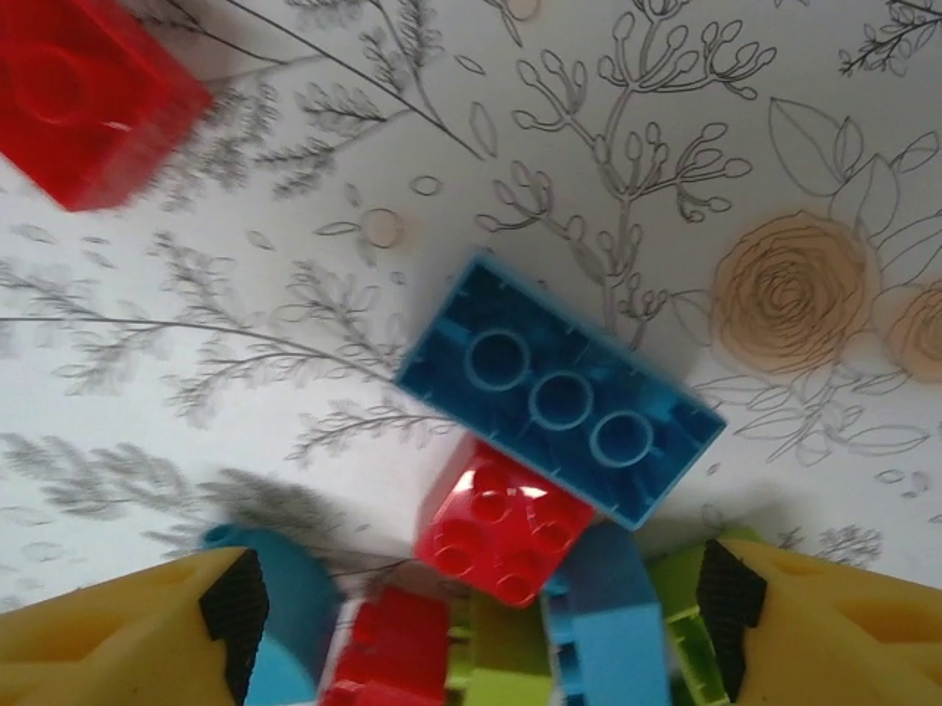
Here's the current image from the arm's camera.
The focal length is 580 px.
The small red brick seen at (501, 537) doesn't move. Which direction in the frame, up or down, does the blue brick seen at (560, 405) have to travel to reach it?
down
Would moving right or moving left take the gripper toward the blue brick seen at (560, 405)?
right
